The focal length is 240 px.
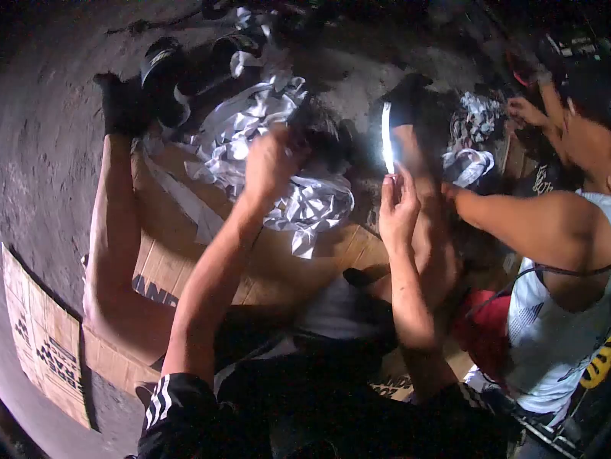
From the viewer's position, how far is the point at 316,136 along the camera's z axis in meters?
0.555

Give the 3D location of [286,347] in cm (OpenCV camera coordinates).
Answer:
(-3.7, 24.3, 44.2)

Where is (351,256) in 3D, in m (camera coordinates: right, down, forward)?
(0.120, 0.069, 0.599)

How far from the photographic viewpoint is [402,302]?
38.4 centimetres

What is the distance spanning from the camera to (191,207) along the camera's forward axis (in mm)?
489

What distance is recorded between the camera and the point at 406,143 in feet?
1.762

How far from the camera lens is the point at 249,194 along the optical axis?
1.125ft

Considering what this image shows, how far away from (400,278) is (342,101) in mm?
474

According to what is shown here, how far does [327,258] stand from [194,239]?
322 mm

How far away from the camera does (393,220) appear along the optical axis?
38.4cm

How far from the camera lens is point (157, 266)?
1.605 feet

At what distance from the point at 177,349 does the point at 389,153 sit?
473 millimetres

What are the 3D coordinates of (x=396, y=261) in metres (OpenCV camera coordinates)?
(0.162, 0.057, 0.395)

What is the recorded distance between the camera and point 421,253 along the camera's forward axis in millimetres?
488

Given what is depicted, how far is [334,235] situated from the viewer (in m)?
0.575
